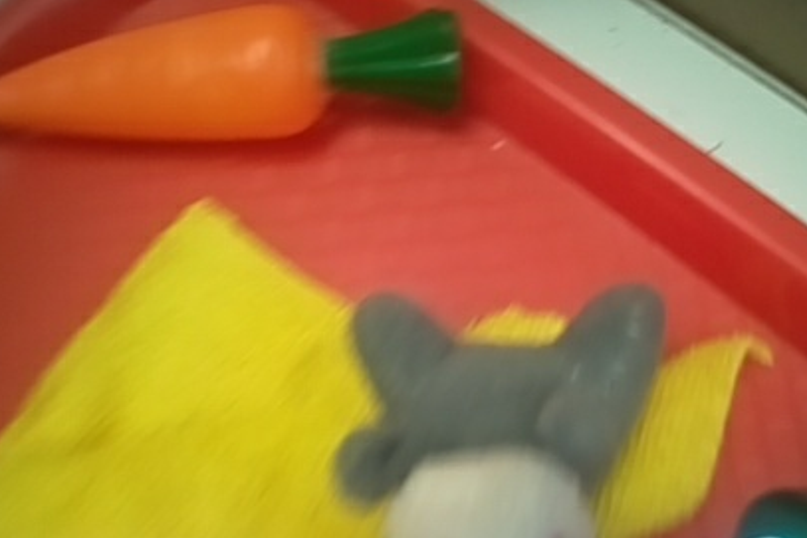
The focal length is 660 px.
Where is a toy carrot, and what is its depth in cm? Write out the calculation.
Position in the image: (244, 70)
Edge pixels: (204, 14), (204, 139)
Apparent span = 139 - 14 = 125 px
Actual span ≈ 2.7 cm
Distance from the camera = focal length × actual span / apparent span = 660 × 2.7 / 125 = 14.3 cm
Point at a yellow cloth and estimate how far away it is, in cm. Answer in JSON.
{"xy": [189, 425], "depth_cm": 13.4}
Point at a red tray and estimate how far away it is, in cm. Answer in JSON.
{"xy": [540, 197], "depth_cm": 15.6}
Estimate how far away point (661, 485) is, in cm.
12.7
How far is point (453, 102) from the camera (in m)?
0.145
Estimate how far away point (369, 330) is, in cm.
11.7
